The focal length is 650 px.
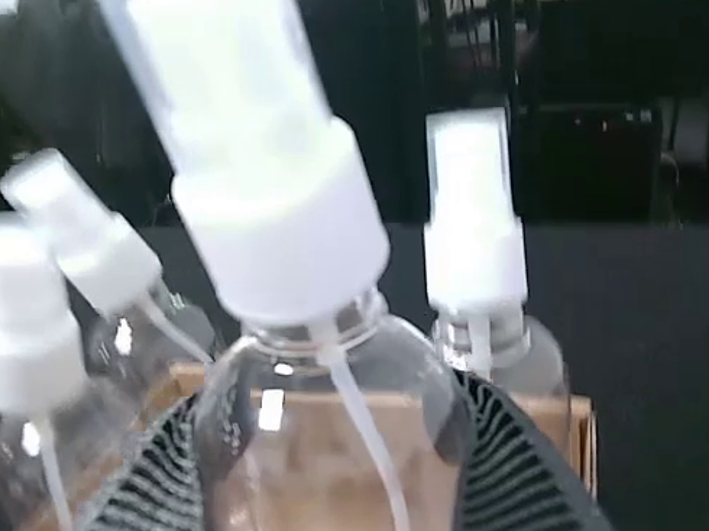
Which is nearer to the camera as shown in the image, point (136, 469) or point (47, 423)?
point (136, 469)

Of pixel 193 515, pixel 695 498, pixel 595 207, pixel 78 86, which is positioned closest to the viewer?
pixel 193 515

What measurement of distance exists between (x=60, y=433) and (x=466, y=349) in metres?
0.095

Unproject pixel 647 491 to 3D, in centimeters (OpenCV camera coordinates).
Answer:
(10.3, 8.0, 22.3)

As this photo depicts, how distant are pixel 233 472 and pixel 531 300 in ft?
0.833

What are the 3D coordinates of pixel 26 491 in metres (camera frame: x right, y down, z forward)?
(-0.076, 0.052, 0.154)

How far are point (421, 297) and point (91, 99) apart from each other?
35.8cm

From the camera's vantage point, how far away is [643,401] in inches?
10.22

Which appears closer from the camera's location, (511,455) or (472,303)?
(511,455)

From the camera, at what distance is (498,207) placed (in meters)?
0.142

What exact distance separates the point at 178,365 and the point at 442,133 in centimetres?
10.7

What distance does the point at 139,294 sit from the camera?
0.183m

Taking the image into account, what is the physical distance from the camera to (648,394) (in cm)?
26.2

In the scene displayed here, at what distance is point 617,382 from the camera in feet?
0.890

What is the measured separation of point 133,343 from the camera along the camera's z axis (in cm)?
19.2

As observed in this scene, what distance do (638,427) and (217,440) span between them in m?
0.198

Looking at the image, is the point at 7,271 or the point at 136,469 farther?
the point at 7,271

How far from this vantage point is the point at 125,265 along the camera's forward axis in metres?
0.180

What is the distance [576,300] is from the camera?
1.070ft

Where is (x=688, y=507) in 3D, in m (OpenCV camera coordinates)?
(0.114, 0.082, 0.214)

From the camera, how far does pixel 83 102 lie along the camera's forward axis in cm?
55.9

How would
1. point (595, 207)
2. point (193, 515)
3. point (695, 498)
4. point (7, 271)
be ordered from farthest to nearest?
point (595, 207)
point (695, 498)
point (7, 271)
point (193, 515)

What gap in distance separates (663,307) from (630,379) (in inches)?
2.28
